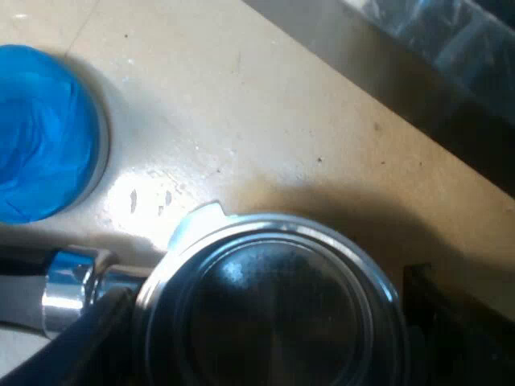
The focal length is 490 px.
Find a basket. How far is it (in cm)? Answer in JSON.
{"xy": [273, 314], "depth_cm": 13.1}
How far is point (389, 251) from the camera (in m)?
0.139
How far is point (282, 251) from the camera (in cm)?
12.7
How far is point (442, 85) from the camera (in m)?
0.090
